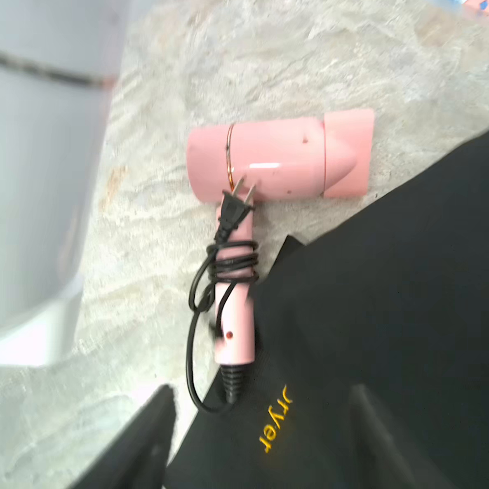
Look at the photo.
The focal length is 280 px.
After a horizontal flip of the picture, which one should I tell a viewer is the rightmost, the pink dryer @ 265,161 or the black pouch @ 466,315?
the pink dryer
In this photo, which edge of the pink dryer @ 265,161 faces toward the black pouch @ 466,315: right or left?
right
